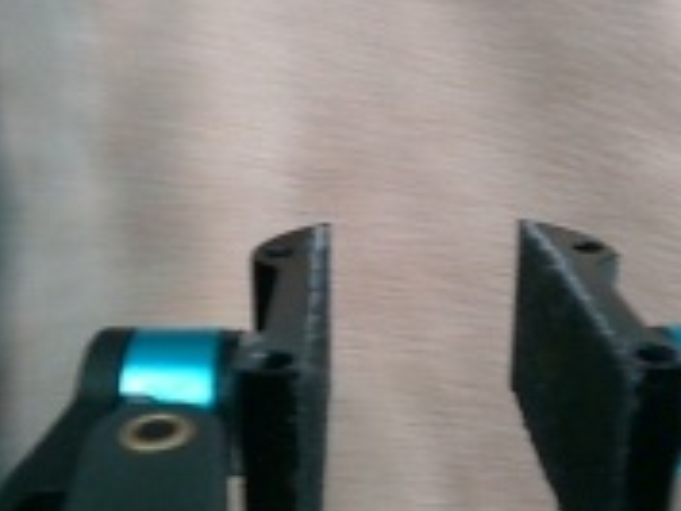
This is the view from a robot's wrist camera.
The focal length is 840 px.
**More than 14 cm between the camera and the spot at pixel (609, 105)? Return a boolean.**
True

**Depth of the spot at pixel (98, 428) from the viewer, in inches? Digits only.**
2.8

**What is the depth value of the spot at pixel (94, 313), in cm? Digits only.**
20.7

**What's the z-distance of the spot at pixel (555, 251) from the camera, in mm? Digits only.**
104

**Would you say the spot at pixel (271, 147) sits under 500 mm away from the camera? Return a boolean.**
True

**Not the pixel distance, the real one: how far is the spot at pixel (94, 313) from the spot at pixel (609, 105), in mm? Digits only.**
148

